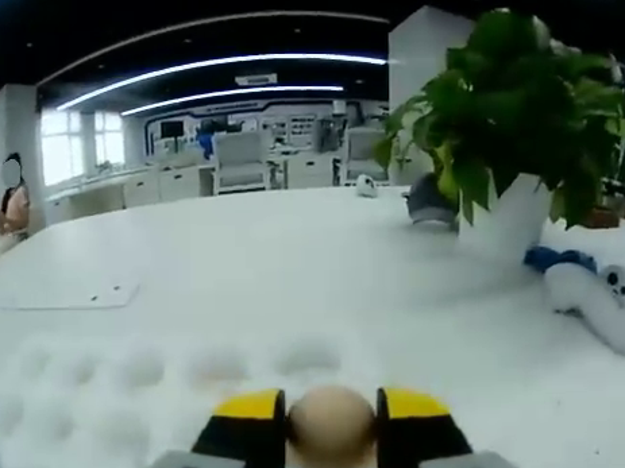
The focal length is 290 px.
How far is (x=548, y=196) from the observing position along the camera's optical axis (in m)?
0.27

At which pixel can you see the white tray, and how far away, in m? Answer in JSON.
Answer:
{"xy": [139, 370], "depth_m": 0.173}

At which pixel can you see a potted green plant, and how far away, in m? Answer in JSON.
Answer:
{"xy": [517, 100], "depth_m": 0.194}

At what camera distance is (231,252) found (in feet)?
1.28

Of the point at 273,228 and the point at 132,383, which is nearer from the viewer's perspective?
the point at 132,383

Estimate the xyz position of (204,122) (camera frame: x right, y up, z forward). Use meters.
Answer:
(-2.131, 2.224, 4.996)

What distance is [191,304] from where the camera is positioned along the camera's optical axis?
26.8cm

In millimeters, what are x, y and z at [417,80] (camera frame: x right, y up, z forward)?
(1129, 1747, 2675)

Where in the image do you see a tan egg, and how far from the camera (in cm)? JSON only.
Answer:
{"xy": [331, 428], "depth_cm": 8.6}

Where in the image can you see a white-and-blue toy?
(598,291)

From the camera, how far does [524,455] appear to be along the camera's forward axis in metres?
0.09

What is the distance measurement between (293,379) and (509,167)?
0.28 metres

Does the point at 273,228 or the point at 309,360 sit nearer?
the point at 309,360

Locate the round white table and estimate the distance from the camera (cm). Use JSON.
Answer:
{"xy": [301, 262], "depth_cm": 35.3}

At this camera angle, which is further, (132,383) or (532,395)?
(132,383)

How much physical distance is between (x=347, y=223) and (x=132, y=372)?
16.22 inches

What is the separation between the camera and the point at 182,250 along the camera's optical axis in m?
0.41

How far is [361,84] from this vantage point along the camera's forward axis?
18.354 feet

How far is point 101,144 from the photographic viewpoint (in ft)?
15.23

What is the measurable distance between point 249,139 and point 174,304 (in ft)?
7.25

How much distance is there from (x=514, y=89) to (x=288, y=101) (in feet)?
20.00

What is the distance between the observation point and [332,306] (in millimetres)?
258
